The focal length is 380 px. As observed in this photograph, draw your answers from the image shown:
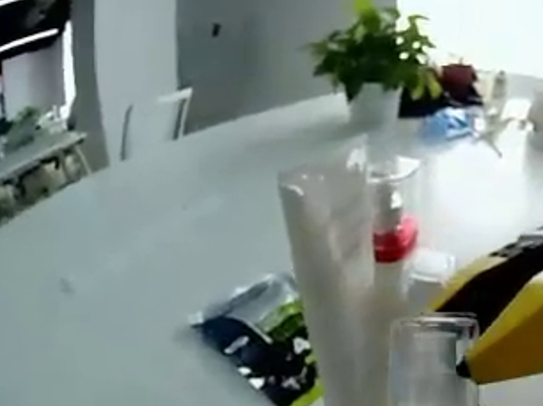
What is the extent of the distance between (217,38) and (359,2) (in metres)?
2.239

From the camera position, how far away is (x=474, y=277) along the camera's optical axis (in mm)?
115

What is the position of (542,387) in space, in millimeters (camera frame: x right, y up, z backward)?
(189, -136, -197)

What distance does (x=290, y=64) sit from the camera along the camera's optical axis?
105.36 inches

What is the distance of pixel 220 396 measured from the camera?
0.268 meters

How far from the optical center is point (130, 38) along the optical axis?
2.382m

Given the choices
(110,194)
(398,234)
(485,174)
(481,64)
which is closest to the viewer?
(398,234)

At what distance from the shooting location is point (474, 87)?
1.314 meters

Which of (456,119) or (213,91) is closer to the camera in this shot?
(456,119)

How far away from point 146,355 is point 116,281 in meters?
0.164

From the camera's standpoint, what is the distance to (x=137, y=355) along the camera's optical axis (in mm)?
327

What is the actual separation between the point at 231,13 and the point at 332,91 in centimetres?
113.4

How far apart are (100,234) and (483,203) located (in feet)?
2.059

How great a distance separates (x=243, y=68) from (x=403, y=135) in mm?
2277

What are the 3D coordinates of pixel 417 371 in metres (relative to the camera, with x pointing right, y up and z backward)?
(0.041, -0.050, -0.096)

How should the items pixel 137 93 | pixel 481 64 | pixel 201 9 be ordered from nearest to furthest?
1. pixel 481 64
2. pixel 137 93
3. pixel 201 9

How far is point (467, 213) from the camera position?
0.469 metres

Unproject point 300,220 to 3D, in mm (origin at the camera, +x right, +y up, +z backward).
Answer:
(11, -6, -136)

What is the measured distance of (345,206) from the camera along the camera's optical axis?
0.155m

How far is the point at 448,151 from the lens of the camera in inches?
29.22

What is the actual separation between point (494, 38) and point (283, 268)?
7.048 ft

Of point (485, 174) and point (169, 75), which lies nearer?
point (485, 174)

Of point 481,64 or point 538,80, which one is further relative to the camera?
point 481,64
